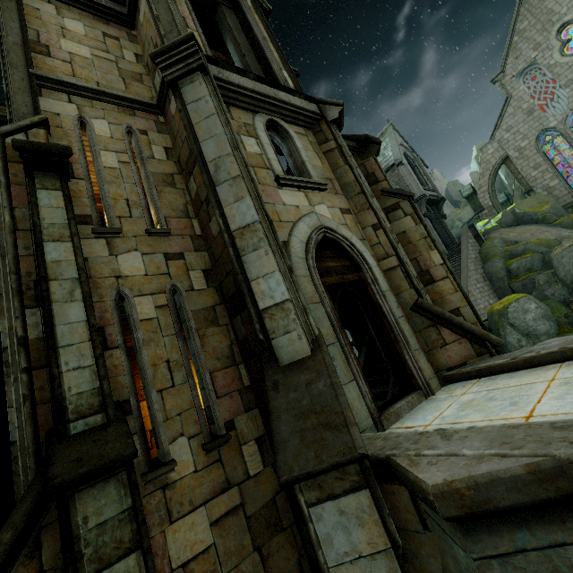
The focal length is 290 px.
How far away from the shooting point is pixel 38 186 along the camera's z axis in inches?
188

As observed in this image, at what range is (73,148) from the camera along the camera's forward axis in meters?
5.98

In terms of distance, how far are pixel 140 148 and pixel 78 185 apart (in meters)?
1.88

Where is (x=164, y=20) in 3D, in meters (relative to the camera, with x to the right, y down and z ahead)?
(-2.79, -6.09, 6.55)

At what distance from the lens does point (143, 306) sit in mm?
5332

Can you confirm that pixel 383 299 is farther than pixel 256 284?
Yes

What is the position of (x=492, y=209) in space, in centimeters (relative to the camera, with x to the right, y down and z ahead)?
(2138, -793, 2969)

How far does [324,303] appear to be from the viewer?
511 cm

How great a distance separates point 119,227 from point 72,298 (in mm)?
1859

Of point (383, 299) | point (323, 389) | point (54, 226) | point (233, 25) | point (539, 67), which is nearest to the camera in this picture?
point (323, 389)

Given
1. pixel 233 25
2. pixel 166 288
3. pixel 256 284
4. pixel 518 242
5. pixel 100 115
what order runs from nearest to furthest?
pixel 256 284
pixel 166 288
pixel 100 115
pixel 233 25
pixel 518 242

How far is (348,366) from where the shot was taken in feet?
15.8

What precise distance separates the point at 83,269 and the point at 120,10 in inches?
351

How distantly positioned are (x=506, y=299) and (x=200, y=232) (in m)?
17.1

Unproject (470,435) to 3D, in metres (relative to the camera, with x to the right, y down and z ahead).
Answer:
(1.81, 1.47, 2.82)

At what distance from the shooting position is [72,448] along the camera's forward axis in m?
3.49

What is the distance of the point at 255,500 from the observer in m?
4.91

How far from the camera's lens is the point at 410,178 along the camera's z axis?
27.1 metres

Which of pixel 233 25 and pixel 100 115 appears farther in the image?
pixel 233 25

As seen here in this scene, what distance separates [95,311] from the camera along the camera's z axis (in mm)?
4883

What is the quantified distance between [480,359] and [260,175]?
598 cm

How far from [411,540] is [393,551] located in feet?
1.49
